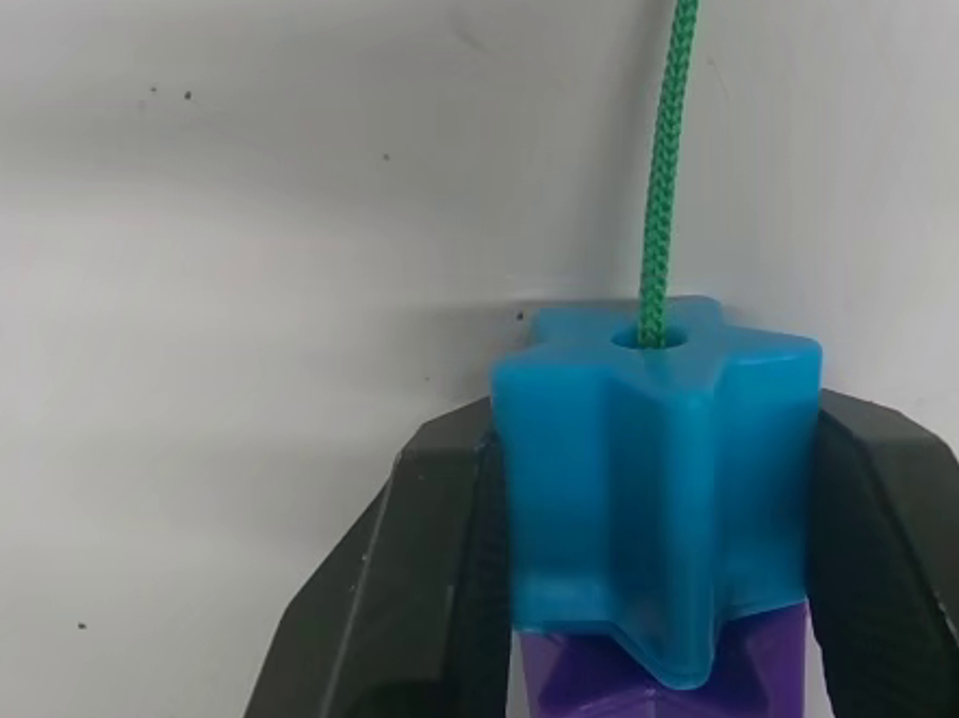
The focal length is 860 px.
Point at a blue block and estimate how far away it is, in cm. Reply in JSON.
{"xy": [654, 463], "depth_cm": 7.6}
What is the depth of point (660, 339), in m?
0.09
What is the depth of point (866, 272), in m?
0.10
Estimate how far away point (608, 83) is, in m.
0.10
